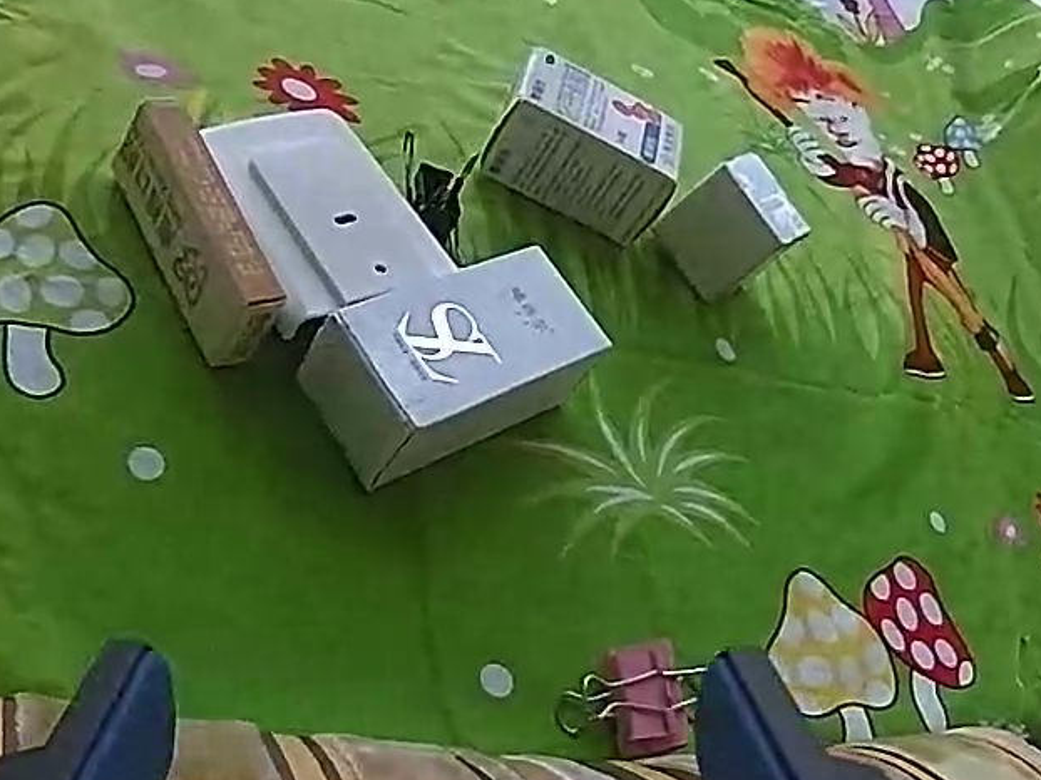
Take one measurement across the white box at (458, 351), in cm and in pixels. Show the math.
Actual span ≈ 8.8 cm
Endpoints: (321, 415), (577, 298)
Span in pixels = √((577 - 321)² + (415 - 298)²) = 281 px
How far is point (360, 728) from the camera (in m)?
0.256
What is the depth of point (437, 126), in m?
0.399
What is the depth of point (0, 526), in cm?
24.3
